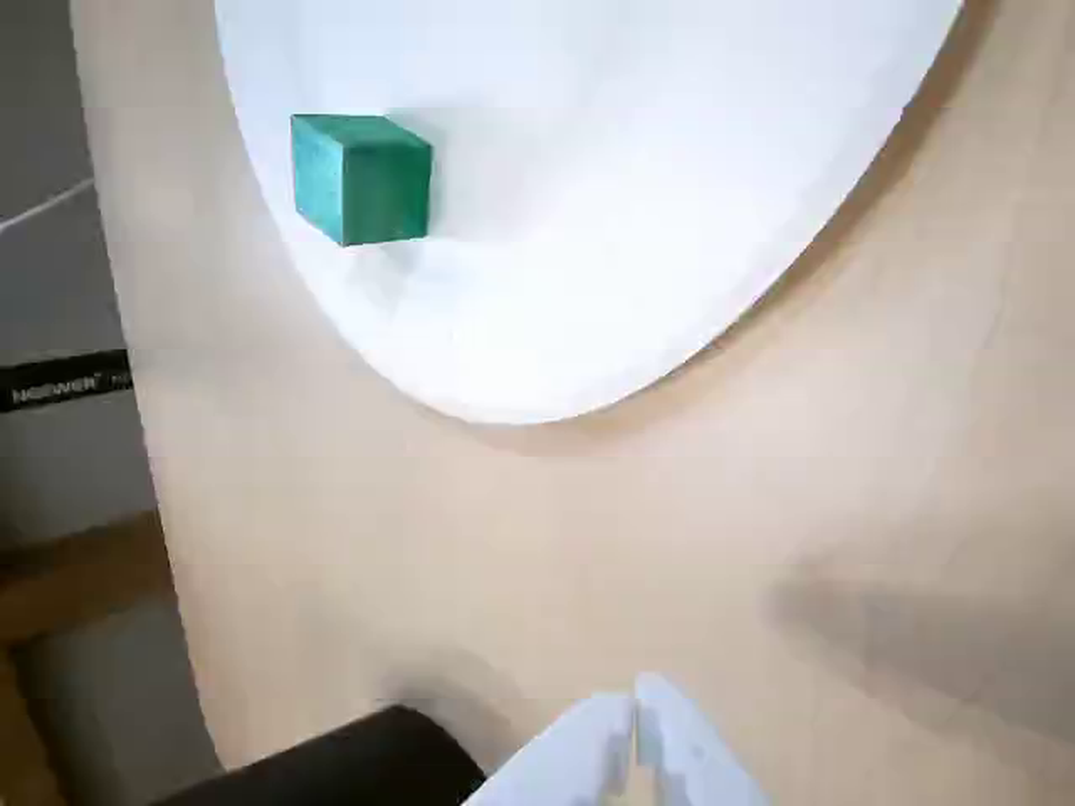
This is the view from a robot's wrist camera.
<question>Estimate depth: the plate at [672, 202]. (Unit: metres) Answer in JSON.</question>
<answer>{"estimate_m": 0.099}</answer>
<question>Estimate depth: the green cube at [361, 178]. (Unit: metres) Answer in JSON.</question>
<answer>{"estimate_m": 0.122}</answer>
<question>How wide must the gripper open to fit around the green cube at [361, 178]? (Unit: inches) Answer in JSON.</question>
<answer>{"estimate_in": 1.2}</answer>
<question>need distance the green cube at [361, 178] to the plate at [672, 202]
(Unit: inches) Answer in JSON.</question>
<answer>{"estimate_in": 2.5}</answer>
